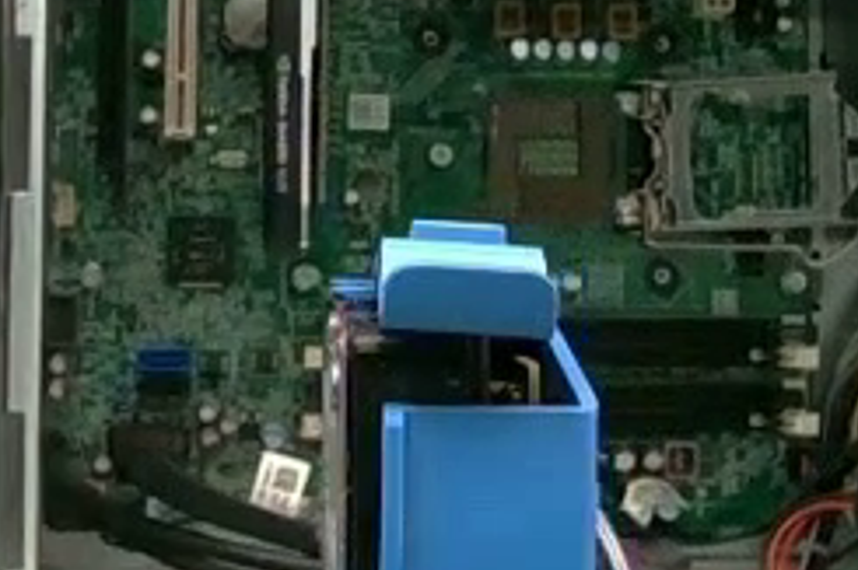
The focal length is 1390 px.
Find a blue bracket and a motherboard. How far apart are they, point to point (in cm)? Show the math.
Blue bracket: pixel (485, 480), depth ≈ 12.2 cm
Motherboard: pixel (414, 36), depth ≈ 44.2 cm
Difference in the image plane ≈ 7.5 cm
Depth difference = 44.2 − 12.2 = 32.0 cm
Distance = √(difference in the image plane² + depth difference²) = √(7.5² + 32.0²) = 32.9 cm
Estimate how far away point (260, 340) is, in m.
0.432
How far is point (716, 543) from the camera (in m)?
0.437
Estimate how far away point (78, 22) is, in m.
0.434
